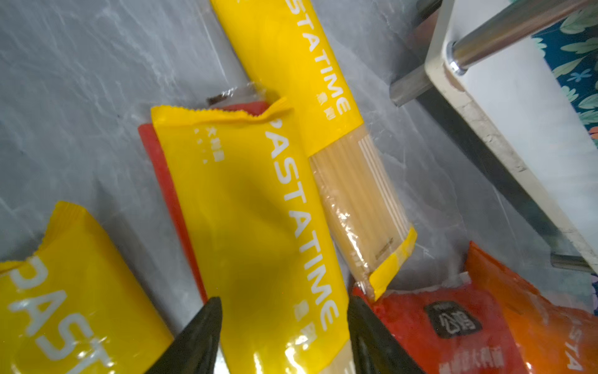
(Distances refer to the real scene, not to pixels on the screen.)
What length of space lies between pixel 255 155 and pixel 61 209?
0.098 m

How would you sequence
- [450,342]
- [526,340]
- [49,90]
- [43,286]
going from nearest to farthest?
[43,286] → [49,90] → [450,342] → [526,340]

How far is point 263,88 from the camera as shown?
16.7cm

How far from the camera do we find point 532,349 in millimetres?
214

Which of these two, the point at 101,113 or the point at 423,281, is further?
the point at 423,281

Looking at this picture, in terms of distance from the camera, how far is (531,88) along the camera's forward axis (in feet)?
0.894

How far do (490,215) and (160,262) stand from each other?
1.444 ft

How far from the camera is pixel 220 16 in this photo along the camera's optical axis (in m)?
0.166

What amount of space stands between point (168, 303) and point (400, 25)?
1.280 ft

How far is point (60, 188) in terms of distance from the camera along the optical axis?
4.73 inches

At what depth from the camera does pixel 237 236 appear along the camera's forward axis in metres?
0.116

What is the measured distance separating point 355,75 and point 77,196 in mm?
259

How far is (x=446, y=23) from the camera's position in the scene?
0.204 metres

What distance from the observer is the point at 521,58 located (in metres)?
0.269

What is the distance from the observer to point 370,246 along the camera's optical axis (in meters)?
0.181

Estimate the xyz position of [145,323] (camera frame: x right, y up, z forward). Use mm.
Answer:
(-76, -67, 110)

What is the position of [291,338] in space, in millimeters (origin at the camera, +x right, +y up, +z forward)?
(1, -78, 117)

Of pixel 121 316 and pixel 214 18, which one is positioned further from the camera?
pixel 214 18

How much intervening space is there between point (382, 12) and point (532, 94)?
0.219 m

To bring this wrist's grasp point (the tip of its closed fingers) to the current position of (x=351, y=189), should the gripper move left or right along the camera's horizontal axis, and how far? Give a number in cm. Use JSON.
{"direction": "right", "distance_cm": 5.4}

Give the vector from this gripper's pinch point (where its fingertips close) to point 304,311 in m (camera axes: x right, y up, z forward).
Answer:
(0.008, -0.016, 0.025)

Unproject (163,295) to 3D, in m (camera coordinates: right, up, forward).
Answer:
(-0.081, -0.065, 0.134)

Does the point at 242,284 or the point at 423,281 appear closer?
the point at 242,284

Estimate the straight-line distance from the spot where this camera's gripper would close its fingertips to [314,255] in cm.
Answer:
3.7

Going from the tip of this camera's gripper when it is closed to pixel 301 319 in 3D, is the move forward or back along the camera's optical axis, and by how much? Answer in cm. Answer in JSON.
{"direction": "forward", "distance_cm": 2.4}

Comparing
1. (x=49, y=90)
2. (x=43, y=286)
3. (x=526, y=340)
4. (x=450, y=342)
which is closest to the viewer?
(x=43, y=286)

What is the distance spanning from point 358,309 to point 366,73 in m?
0.241
